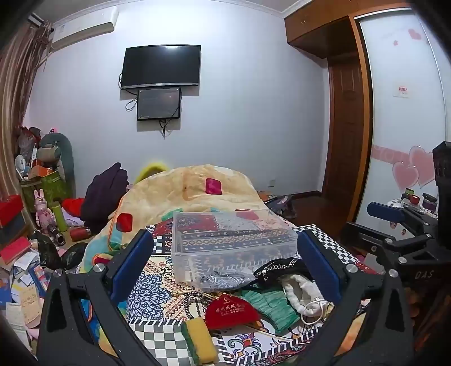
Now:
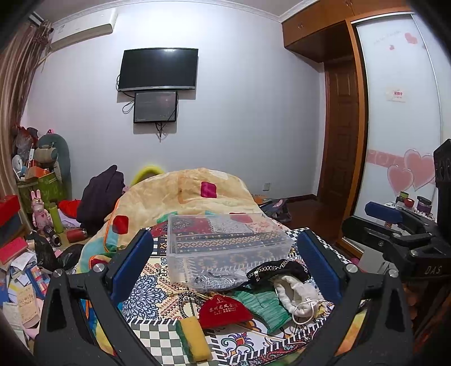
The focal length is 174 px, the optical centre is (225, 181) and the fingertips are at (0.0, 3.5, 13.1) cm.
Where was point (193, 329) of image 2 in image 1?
[199, 330]
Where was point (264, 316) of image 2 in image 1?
[272, 316]
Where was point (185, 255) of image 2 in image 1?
[190, 253]
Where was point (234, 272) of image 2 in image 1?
[241, 271]
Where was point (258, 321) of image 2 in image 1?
[265, 321]
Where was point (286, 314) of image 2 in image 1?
[294, 314]
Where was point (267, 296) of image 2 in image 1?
[274, 295]
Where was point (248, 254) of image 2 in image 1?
[255, 251]
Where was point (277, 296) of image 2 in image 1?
[285, 295]
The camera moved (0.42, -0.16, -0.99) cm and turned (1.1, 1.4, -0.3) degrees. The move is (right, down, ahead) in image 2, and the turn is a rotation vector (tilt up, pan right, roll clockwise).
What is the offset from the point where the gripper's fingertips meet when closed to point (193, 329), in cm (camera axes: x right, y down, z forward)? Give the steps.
Match in image 1: (199, 330)
Lens distortion: too large to triangulate
Estimated depth ≈ 16.3 cm
Right of the camera ≈ -4.3 cm
Down from the camera ≈ 19.3 cm
From the fingertips = (right, down, depth) - fingertips = (-4.3, 19.3, 16.3) - (0.0, 3.5, 13.1) = (-4.3, 15.8, 3.2) cm
Is that point where the fingertips would close? no
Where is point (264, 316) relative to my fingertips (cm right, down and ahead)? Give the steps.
Match in image 1: (272, 316)
Lens distortion: too large to triangulate
Estimated depth ≈ 20.3 cm
Right of the camera ≈ 5.9 cm
Down from the camera ≈ 20.6 cm
From the fingertips = (right, down, depth) - fingertips = (5.9, 20.6, 20.3) - (0.0, 3.5, 13.1) = (5.9, 17.1, 7.2) cm
Is that point where the fingertips would close? no
